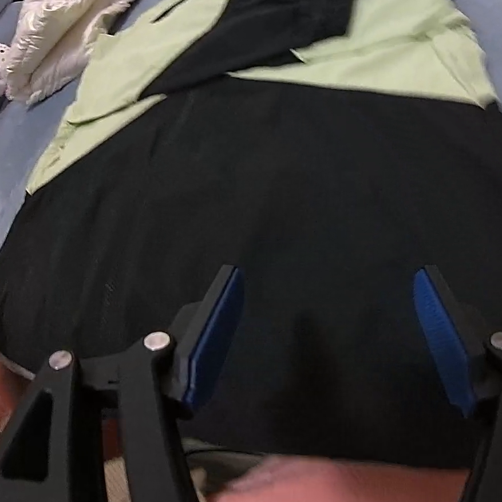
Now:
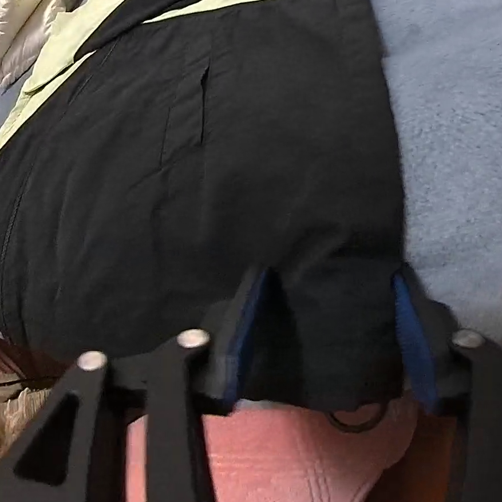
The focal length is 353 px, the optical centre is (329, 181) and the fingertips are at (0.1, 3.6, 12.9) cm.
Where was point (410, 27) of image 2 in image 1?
out of view
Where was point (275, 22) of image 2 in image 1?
[421, 129]
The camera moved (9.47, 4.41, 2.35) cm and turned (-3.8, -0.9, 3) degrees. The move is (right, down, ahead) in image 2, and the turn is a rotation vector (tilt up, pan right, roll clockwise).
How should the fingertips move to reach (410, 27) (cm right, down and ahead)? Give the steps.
Same point in image 1: out of view, so can't triangulate
Depth ≈ 16.4 cm
Right of the camera ≈ 4.1 cm
Down from the camera ≈ -7.9 cm
Offset = (right, down, depth) − fingertips = (4.1, -7.9, 16.4) − (0.1, 3.6, 12.9) = (4.0, -11.5, 3.5) cm
Is that point where the fingertips would close? no
